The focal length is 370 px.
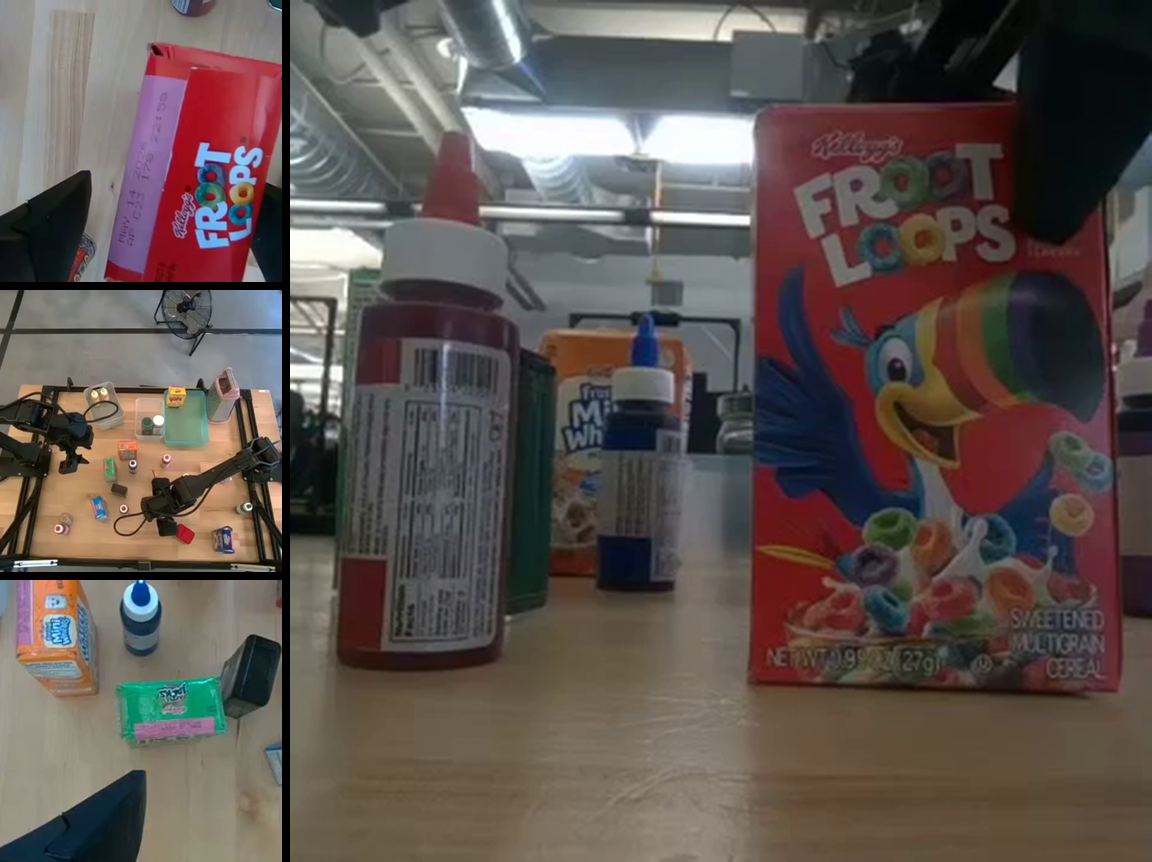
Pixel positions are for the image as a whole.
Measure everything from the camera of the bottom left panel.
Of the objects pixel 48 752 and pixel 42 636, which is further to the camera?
pixel 48 752

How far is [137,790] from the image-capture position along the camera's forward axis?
93 millimetres

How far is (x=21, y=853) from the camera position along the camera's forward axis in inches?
2.45

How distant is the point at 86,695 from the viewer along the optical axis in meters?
0.371

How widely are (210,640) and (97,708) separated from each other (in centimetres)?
13.6

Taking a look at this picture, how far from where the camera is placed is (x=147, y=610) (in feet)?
0.930

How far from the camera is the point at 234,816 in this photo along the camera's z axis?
356 mm

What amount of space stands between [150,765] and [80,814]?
28.8 cm

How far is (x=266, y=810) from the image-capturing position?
356mm

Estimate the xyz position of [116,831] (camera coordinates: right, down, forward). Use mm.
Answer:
(-5, 24, 79)

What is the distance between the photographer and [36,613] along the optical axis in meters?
0.252

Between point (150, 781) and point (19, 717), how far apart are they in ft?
0.460

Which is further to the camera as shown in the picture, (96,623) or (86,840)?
(96,623)

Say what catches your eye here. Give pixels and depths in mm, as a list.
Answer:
- green packet (170, 710): 243 mm

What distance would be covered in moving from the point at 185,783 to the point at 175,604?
7.38 inches

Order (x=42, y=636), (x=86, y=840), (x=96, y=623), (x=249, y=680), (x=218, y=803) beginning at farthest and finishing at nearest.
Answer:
(x=96, y=623), (x=218, y=803), (x=249, y=680), (x=42, y=636), (x=86, y=840)

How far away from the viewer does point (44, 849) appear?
2.50 inches

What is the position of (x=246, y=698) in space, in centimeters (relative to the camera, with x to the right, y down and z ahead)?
(8.6, -1.8, 28.9)
